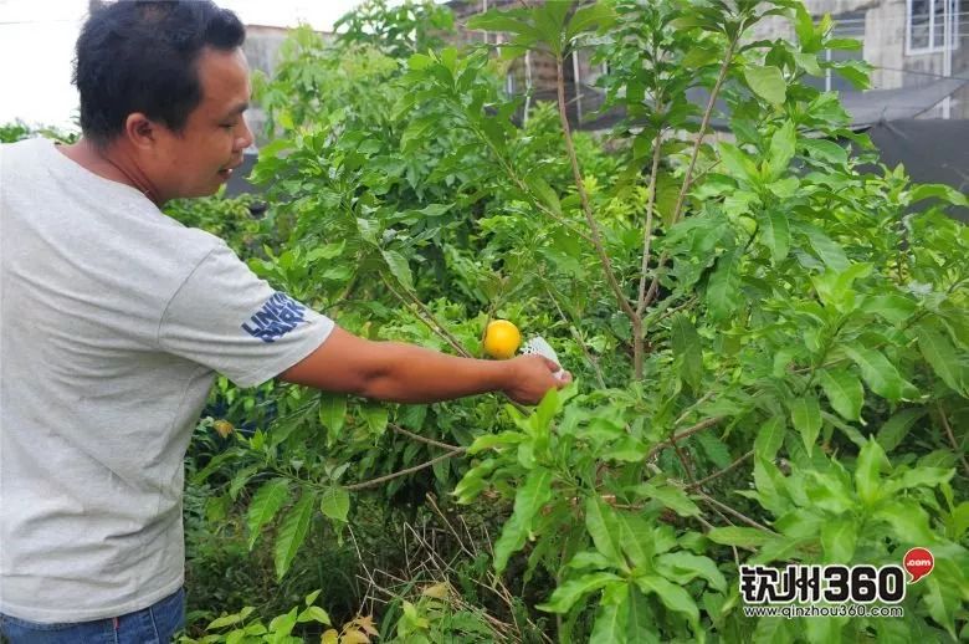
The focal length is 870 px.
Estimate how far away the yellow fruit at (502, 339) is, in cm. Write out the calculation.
Opposite edges: (502, 319), (502, 359)
True size: about 10.8 cm
Size in the image = 359 - 319 = 40 px
Distance = focal length * true size / size in the image = 870 * 10.8 / 40 = 234.9 cm
